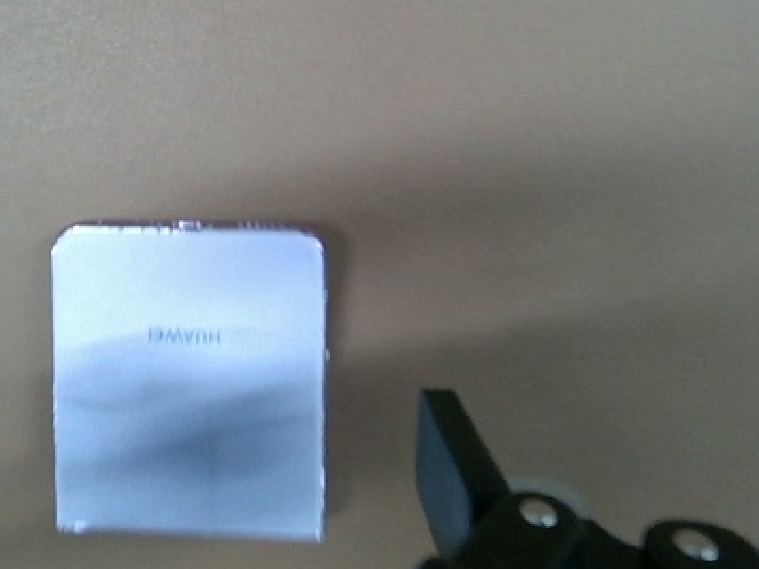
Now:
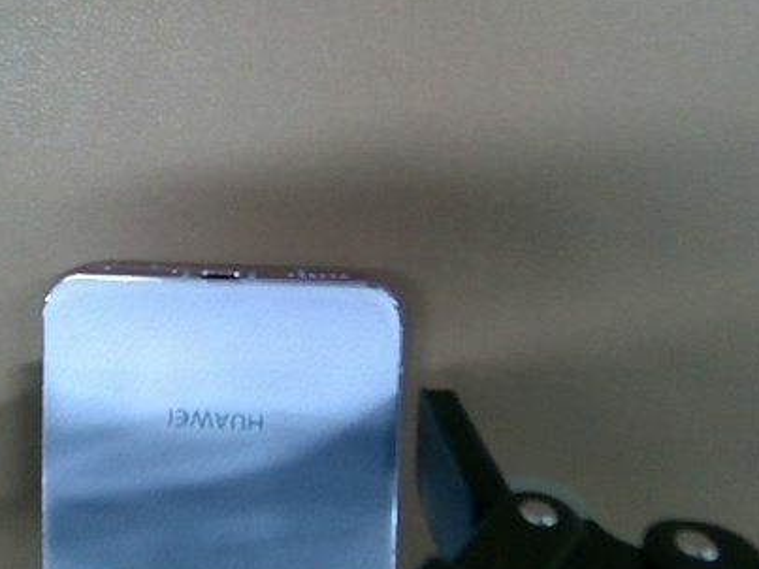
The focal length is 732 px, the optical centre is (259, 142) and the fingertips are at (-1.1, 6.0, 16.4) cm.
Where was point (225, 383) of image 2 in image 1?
[191, 309]
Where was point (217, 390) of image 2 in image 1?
[185, 314]
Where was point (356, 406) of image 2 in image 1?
[291, 323]
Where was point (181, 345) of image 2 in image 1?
[157, 280]
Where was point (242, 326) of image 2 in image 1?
[202, 264]
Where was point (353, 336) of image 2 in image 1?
[287, 269]
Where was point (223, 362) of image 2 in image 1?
[188, 293]
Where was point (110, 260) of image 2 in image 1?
[101, 217]
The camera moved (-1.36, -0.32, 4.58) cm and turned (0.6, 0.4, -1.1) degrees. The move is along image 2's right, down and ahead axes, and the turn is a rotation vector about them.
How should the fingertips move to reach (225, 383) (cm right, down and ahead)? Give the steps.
In image 1: (191, 309)
Lens distortion: small
Corrected for the turn = (191, 309) rotated by (-0.6, -0.4, 1.1) degrees = (182, 316)
Shift in y = 316 − 383 = -67 px
Pixels from centre = 316 − 142 = 174 px
Depth = (focal length × move down − pixels from centre × move ahead) / shift = (732 × (-0.32) − 174 × 4.58) / (-67) = (-234.24 − 796.92) / (-67) = -1031.16 / (-67) = 15.4 cm
Right of the camera = (x − centre x) × depth / focal length = (225 − 259) × 15.4 / 732 = -0.7 cm
Down from the camera = (y − centre y) × depth / focal length = (383 − 142) × 15.4 / 732 = 5.1 cm
Offset = (right, down, depth) − fingertips = (-0.7, 5.1, 15.4) − (-1.1, 6.0, 16.4) = (0.4, -0.9, -1.0) cm
Would closing now pinch that exact spot? yes
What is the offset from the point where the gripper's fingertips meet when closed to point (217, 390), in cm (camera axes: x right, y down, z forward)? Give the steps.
In image 1: (185, 314)
Lens distortion: small
Corrected for the turn = (185, 314) rotated by (-0.6, -0.4, 1.1) degrees = (176, 321)
Shift in y = 321 − 390 = -69 px
Pixels from centre = 321 − 142 = 179 px
Depth = (focal length × move down − pixels from centre × move ahead) / shift = (732 × (-0.32) − 179 × 4.58) / (-69) = (-234.24 − 819.82) / (-69) = -1054.06 / (-69) = 15.3 cm
Right of the camera = (x − centre x) × depth / focal length = (217 − 259) × 15.3 / 732 = -0.9 cm
Down from the camera = (y − centre y) × depth / focal length = (390 − 142) × 15.3 / 732 = 5.2 cm
Offset = (right, down, depth) − fingertips = (-0.9, 5.2, 15.3) − (-1.1, 6.0, 16.4) = (0.2, -0.8, -1.1) cm
Would closing now pinch that exact spot? yes
